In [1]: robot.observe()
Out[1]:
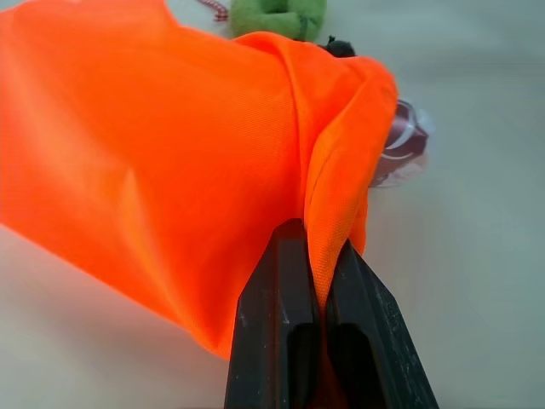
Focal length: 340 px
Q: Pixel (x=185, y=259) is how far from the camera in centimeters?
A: Pixel (x=185, y=259) sits about 9.1 cm away.
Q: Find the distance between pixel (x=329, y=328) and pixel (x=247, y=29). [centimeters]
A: About 19.2 cm apart.
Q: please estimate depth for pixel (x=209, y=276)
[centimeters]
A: Somewhere near 9.2 cm.
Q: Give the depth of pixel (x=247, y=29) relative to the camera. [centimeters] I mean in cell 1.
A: Roughly 20.2 cm from the viewpoint.
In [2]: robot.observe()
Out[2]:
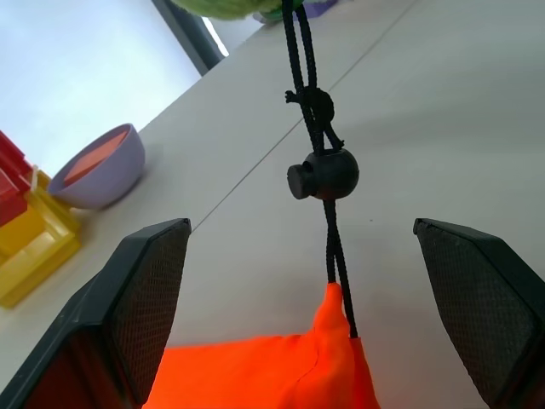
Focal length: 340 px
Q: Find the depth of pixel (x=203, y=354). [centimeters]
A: Around 17.8 cm.
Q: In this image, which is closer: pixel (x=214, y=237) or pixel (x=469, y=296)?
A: I'd say pixel (x=469, y=296).
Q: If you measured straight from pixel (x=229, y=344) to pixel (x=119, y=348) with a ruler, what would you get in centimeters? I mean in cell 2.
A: approx 12.5 cm
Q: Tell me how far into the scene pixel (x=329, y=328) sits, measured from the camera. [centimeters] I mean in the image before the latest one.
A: Roughly 6.3 cm.
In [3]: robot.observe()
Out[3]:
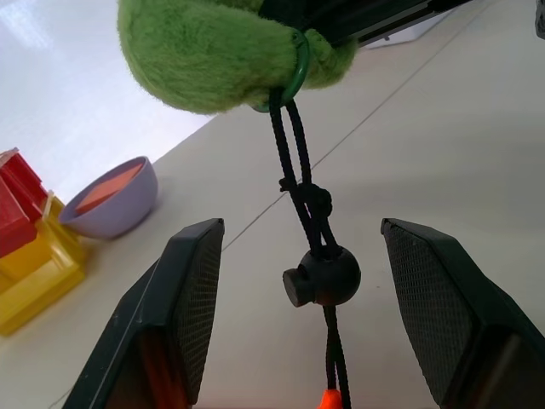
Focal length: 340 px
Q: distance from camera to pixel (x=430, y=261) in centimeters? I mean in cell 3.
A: Looks like 7.5 cm.
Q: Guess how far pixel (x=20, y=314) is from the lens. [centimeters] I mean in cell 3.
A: Looks like 36.1 cm.
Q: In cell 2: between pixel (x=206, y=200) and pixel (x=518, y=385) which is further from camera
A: It's pixel (x=206, y=200).
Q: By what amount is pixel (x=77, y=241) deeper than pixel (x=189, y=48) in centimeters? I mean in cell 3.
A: Pixel (x=77, y=241) is farther by 33.5 cm.
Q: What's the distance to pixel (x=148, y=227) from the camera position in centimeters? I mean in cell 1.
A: Close to 9.1 cm.
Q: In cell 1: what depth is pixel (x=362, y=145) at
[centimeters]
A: 8.2 cm, roughly.
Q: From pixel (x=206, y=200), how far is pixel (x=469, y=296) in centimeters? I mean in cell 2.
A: Straight line: 26.4 cm.
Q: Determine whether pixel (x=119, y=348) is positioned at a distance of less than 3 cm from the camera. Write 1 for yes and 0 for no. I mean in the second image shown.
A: 0
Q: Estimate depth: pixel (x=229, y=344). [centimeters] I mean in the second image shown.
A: Depth: 17.6 cm.
